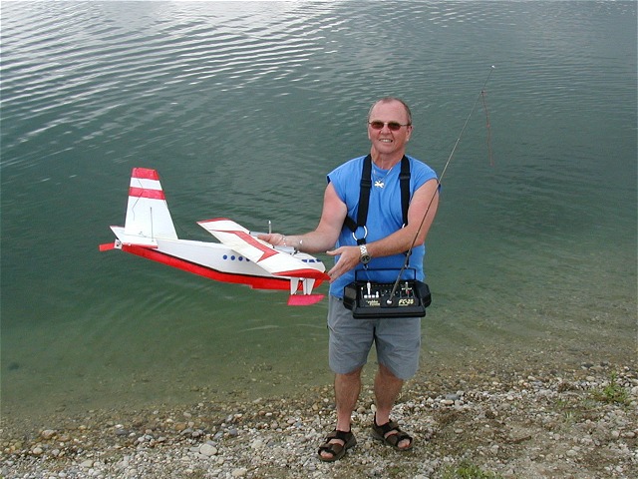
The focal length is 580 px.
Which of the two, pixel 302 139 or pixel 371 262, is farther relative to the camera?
pixel 302 139

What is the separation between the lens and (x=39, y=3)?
3120 cm

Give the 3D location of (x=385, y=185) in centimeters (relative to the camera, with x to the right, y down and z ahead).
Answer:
(50, -41, 434)

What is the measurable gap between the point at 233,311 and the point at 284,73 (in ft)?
43.1

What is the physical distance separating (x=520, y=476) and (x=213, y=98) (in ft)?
50.3

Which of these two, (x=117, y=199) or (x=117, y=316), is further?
(x=117, y=199)

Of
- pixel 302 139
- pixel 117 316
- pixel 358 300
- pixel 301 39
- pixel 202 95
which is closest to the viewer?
pixel 358 300

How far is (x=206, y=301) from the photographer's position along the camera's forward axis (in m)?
9.09

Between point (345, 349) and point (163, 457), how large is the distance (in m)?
2.37

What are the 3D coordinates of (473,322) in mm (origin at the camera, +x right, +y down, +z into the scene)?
(2234, 1207, 8383)

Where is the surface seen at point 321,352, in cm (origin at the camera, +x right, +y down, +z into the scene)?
(3, 152, 777)

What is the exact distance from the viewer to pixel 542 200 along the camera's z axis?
12516mm

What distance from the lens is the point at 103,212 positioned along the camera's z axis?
1190 cm

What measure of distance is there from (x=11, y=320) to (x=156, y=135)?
25.5 ft

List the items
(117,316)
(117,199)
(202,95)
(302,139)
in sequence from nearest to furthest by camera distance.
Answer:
(117,316)
(117,199)
(302,139)
(202,95)

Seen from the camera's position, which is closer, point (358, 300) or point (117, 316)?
point (358, 300)

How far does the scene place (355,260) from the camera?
4102 millimetres

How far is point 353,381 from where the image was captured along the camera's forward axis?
16.2ft

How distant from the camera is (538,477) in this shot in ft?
15.9

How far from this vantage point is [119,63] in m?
21.2

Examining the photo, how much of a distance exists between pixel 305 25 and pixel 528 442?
2465 cm

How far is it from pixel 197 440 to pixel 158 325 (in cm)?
287

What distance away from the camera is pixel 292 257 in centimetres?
568
